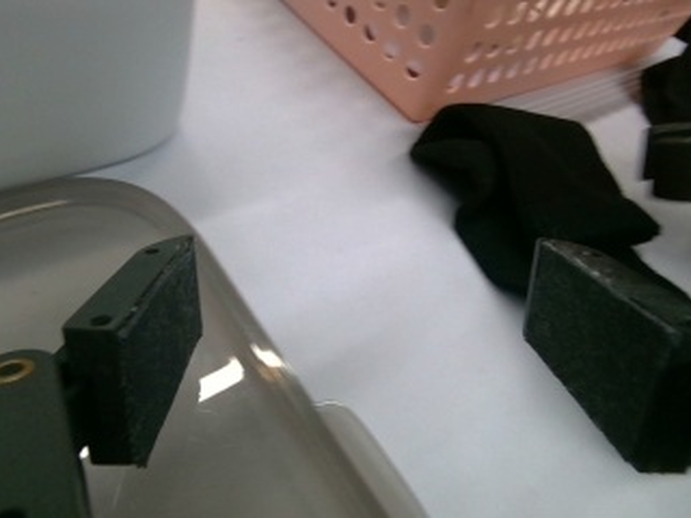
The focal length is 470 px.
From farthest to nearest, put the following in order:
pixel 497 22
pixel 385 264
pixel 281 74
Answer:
pixel 281 74, pixel 497 22, pixel 385 264

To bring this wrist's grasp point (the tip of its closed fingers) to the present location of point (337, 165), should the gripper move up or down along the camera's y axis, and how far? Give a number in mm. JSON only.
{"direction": "up", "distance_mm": 40}

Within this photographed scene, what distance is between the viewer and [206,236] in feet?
0.493

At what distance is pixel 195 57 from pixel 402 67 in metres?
0.093

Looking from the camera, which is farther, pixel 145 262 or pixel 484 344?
pixel 484 344

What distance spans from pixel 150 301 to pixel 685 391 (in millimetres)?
81

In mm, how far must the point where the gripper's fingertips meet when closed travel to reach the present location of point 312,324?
38

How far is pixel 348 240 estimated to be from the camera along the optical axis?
0.548ft

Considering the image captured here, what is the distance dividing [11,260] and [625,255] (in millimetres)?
217

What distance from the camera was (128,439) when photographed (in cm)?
6.5

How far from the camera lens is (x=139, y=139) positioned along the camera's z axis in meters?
0.152

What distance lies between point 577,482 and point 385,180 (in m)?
0.121

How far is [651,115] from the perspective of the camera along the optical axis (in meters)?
0.294

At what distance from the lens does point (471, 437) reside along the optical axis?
136 millimetres

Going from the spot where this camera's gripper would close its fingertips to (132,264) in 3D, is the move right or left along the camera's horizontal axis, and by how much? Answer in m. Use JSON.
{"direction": "left", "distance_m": 0.041}

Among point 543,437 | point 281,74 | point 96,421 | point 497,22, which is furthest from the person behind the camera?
point 281,74

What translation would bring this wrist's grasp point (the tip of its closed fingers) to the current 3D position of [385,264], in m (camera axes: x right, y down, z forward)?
(0.011, 0.000, 0.053)

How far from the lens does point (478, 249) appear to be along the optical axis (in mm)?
179

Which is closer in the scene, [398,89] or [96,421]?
[96,421]

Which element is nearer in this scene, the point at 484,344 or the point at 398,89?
the point at 484,344

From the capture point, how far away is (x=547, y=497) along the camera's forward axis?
0.433 feet

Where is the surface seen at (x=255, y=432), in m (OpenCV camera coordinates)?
(-0.023, 0.043, 0.116)

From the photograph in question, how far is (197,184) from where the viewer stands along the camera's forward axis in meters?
0.162

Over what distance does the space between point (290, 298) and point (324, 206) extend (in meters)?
0.044

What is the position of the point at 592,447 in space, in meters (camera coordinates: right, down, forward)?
(0.075, 0.057, 0.146)

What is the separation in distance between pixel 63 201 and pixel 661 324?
0.149 m

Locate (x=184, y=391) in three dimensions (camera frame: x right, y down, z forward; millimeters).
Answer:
(-41, 34, 117)
